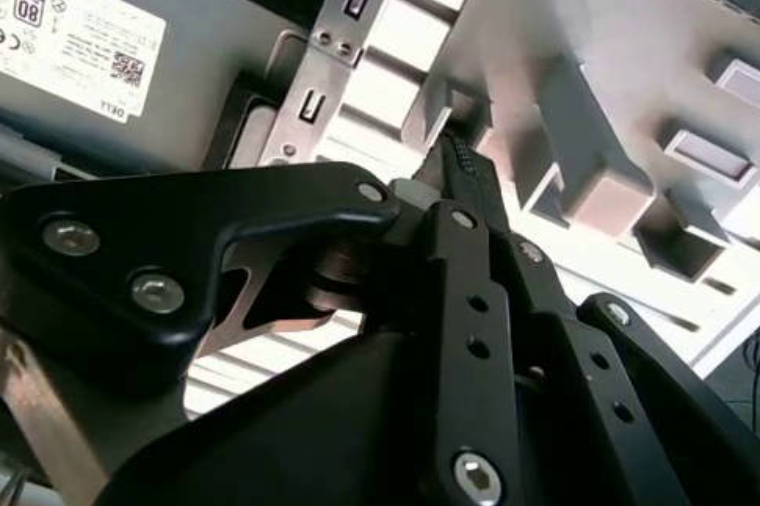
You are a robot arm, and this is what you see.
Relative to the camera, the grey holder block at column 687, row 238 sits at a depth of 40.3 centimetres.
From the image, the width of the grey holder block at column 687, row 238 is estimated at 4.4 centimetres.
